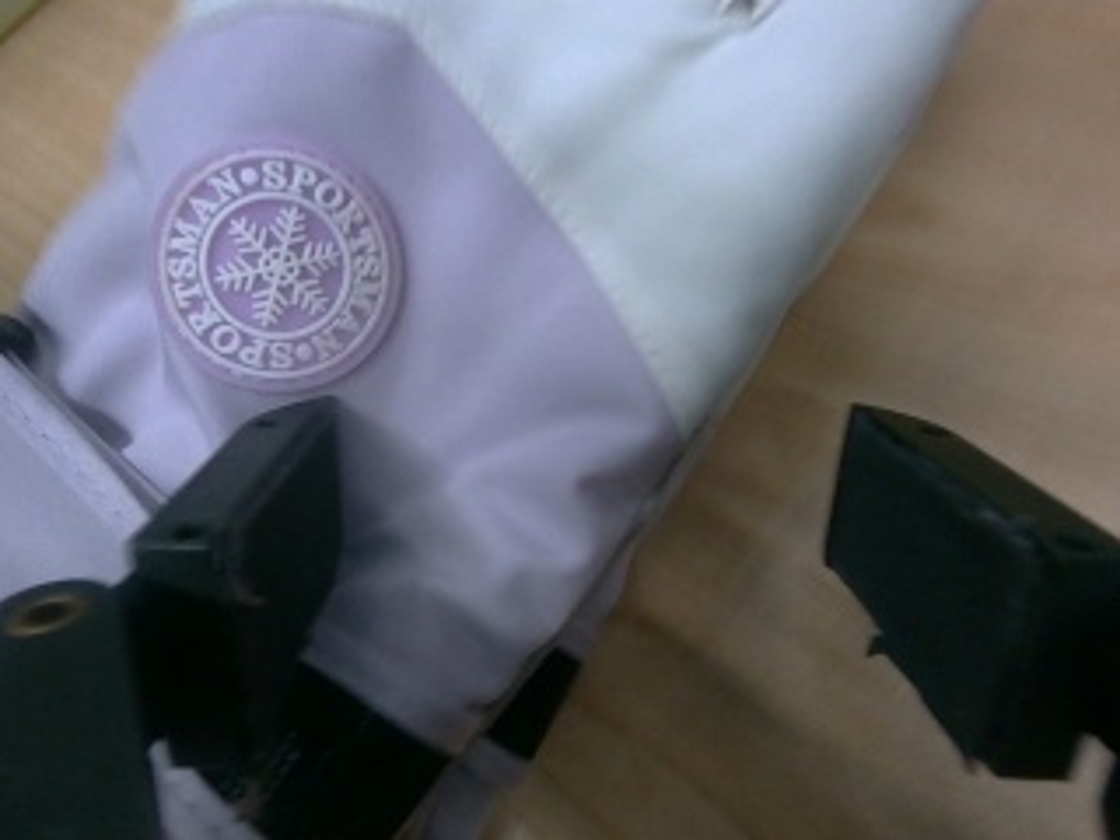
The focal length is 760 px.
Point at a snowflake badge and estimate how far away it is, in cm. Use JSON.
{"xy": [278, 264], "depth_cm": 10.3}
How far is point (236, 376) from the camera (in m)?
0.10
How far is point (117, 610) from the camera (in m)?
0.06
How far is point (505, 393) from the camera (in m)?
0.10
